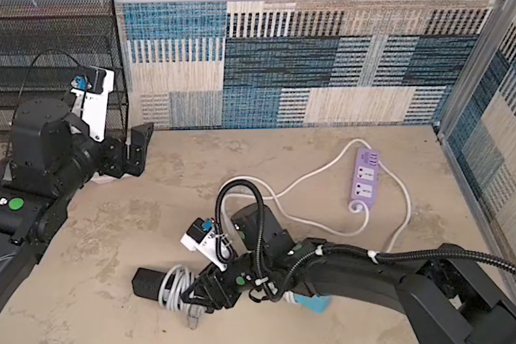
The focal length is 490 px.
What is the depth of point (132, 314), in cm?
94.0
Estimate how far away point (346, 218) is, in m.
1.067
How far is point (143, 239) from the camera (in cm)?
104.6
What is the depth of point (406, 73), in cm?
115.2
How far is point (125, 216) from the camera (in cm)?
108.0
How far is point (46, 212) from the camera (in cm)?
53.5
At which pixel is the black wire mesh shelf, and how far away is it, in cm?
(4, 55), 110.2 cm
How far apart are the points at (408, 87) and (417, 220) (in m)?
0.332
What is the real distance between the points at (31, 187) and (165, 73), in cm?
64.9
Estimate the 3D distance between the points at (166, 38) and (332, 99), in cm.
43.9
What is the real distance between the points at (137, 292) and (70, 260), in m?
0.180
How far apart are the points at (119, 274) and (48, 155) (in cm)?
50.3
